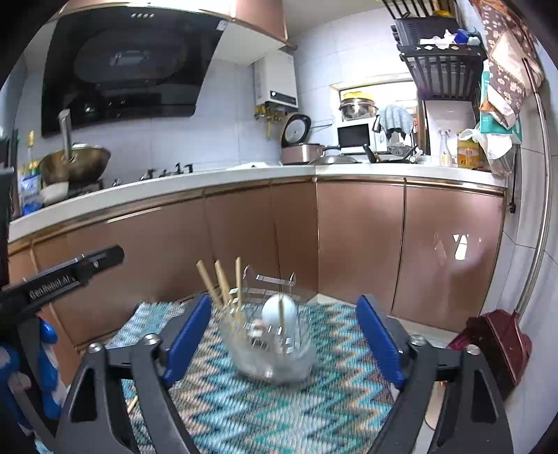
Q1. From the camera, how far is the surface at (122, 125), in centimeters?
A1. 75.5

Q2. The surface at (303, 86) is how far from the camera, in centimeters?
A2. 146.7

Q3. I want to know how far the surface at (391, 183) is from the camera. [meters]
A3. 0.795

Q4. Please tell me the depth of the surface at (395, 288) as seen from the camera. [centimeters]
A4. 89.4

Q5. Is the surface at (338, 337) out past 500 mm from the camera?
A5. no

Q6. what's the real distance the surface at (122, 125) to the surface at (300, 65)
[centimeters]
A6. 148.5

